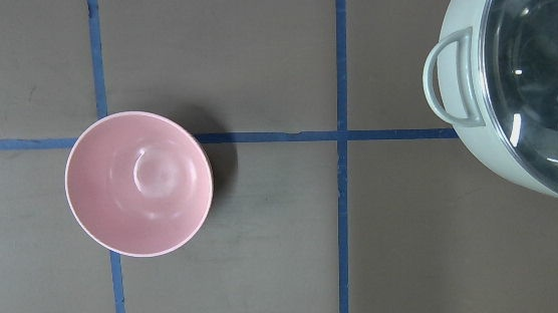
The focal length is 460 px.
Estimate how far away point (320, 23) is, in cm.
45.2
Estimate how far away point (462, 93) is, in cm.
36.6
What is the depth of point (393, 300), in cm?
49.5
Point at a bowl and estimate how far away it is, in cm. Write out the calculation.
Pixel: (138, 184)
Edges: (138, 111), (138, 256)
Apparent size = 256 - 111 = 145 px
True size: about 13.4 cm
Depth = focal length * true size / apparent size = 460 * 13.4 / 145 = 42.5 cm
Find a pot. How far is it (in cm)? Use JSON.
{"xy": [536, 55], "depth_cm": 40.5}
